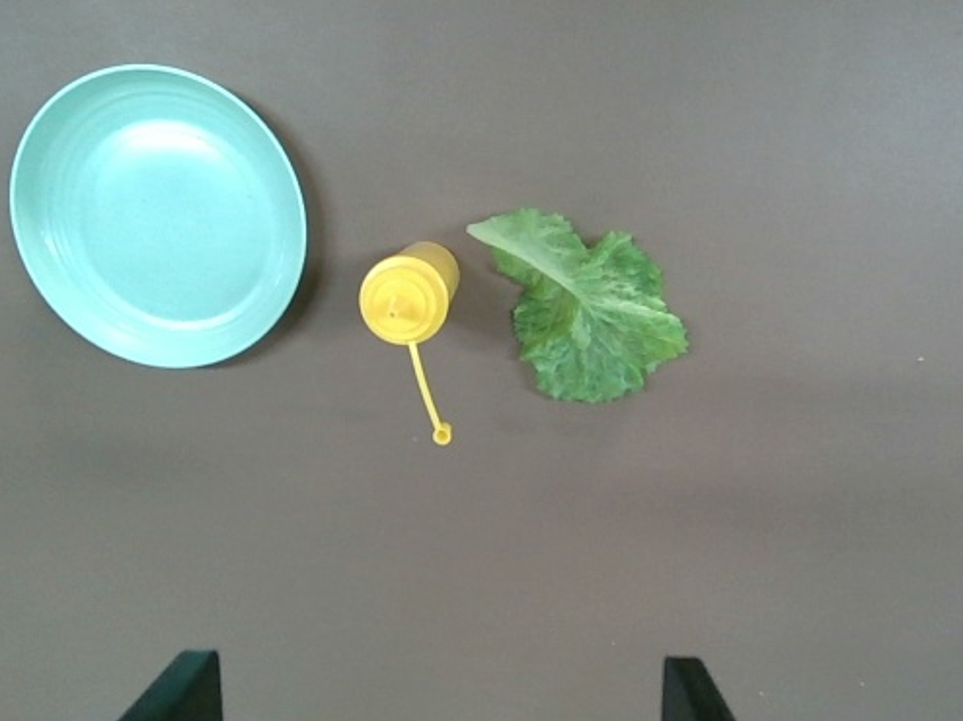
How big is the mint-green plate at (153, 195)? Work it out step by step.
True size ≈ 19.9 cm
Edges: (46, 103), (269, 326)
Size in pixels = √((269 - 46)² + (326 - 103)²) = 315 px
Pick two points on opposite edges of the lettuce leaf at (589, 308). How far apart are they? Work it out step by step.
True size ≈ 13.8 cm
Edges: (549, 215), (625, 393)
Size in pixels = √((625 - 549)² + (393 - 215)²) = 194 px
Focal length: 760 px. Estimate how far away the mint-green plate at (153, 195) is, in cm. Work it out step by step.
Distance from the camera = focal length · true size / size in pixels = 760 · 19.9 / 315 = 48.0 cm
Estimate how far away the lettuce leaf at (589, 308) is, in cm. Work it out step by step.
Distance from the camera = focal length · true size / size in pixels = 760 · 13.8 / 194 = 54.1 cm
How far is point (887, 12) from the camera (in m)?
0.49
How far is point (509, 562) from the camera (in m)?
0.60
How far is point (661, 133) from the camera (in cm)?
51.1
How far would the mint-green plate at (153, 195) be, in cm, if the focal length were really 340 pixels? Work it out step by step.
Distance from the camera = focal length · true size / size in pixels = 340 · 19.9 / 315 = 21.5 cm
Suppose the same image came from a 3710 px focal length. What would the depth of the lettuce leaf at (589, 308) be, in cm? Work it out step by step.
Distance from the camera = focal length · true size / size in pixels = 3710 · 13.8 / 194 = 263.9 cm
